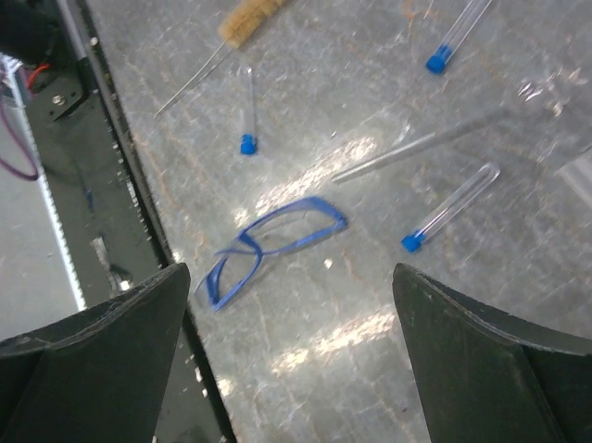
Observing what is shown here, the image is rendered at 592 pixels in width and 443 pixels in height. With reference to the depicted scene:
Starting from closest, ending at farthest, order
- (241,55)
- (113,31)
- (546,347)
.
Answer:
1. (546,347)
2. (241,55)
3. (113,31)

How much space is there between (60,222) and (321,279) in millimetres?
327

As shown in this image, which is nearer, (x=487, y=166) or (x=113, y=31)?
(x=487, y=166)

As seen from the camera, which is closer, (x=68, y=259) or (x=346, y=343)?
(x=346, y=343)

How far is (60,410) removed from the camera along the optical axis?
0.221 feet

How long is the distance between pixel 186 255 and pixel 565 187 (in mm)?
325

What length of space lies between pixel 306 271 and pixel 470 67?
208 mm

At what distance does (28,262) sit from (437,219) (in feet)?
1.573

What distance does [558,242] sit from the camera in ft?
0.826

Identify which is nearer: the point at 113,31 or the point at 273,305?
the point at 273,305

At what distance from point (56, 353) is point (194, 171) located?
1.029ft

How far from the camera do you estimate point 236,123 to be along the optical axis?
34.9 cm

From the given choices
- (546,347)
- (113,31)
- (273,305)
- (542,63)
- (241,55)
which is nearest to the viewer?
(546,347)

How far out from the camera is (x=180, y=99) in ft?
1.229

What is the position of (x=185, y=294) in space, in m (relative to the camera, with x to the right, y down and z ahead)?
(-0.044, 0.029, 0.145)

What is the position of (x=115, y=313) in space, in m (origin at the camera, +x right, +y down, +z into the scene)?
(-0.046, 0.024, 0.092)

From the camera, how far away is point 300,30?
32.8 centimetres

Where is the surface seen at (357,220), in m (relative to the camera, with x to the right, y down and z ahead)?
(0.051, -0.001, 0.304)

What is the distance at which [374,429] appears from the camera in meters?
0.292

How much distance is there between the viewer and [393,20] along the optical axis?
29.8cm

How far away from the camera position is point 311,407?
0.312 metres

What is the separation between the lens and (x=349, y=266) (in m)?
0.304

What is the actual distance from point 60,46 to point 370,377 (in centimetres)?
49.7
